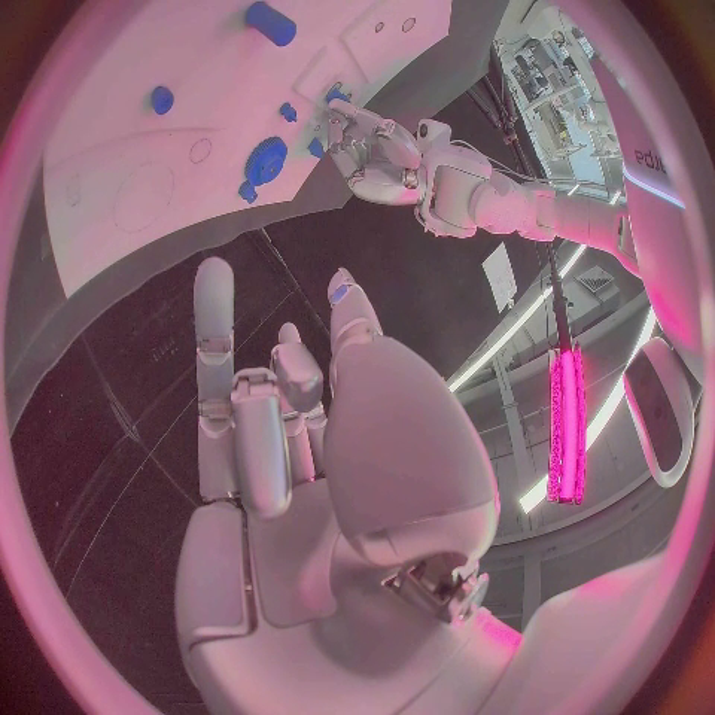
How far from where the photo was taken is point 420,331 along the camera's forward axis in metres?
1.138

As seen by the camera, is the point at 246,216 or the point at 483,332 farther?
the point at 483,332

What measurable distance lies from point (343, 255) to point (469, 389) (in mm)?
2599

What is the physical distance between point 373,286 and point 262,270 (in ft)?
1.870

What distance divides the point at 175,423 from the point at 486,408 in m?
3.188

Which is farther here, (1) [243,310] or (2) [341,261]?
(2) [341,261]

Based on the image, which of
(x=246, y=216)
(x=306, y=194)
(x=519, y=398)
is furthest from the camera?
(x=519, y=398)

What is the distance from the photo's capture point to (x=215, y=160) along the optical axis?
5.64 inches

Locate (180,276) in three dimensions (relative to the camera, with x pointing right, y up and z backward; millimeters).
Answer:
(-672, 254, -607)

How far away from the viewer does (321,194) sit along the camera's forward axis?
0.481 metres

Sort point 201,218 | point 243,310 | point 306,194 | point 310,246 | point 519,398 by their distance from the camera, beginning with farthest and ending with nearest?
point 519,398 > point 310,246 > point 243,310 > point 306,194 > point 201,218

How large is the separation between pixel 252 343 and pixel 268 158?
0.680 metres

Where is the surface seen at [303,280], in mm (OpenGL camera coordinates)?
(-251, 321, -1024)

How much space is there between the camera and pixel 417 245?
961 mm

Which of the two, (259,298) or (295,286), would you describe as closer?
(259,298)

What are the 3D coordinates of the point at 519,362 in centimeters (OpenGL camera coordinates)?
(254.4, -7.8, -241.1)

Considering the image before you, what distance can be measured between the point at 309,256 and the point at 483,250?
984 millimetres

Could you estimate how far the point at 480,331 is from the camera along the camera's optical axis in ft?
3.747

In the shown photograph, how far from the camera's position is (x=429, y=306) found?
1085 millimetres

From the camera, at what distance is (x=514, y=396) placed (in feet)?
7.374

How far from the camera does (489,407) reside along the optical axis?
240.3 centimetres

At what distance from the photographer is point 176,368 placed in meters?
0.553

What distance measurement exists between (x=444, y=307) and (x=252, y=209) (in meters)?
1.071
